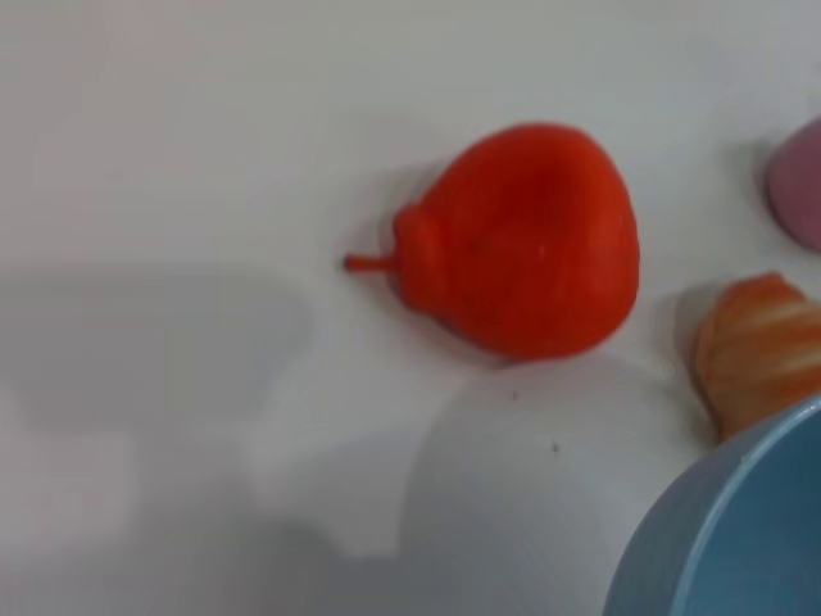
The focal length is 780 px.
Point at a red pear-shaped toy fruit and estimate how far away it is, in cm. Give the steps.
Position in the image: (517, 249)
Edges: (446, 324), (617, 171)
Size in the image = √((617 - 446)² + (324 - 171)²) = 229 px
True size ≈ 7.9 cm
Depth = focal length · true size / size in the image = 780 · 7.9 / 229 = 26.9 cm
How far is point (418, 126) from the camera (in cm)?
33.1
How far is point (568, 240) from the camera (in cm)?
25.1
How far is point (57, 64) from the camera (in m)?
0.29
